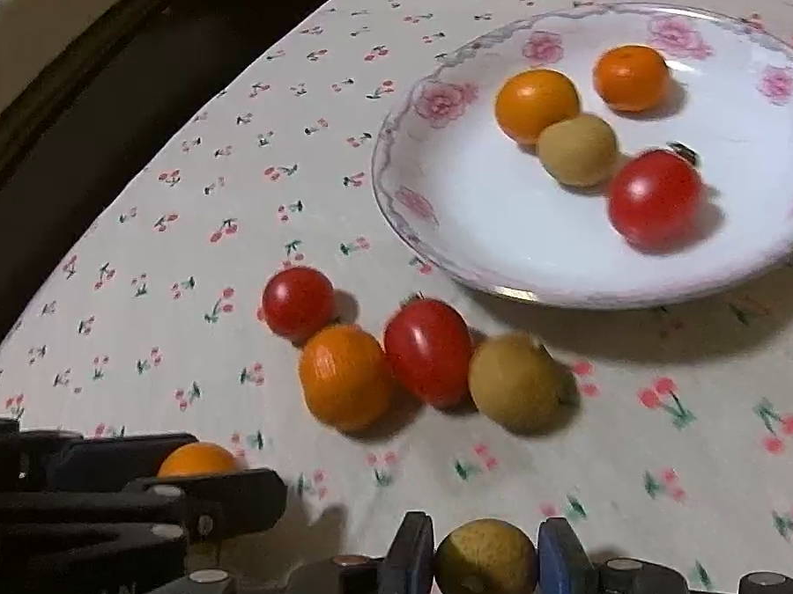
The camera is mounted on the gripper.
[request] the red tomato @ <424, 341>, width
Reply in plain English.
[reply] Around 1.2 inches across.
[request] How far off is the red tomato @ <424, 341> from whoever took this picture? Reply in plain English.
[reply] Around 8.4 inches.
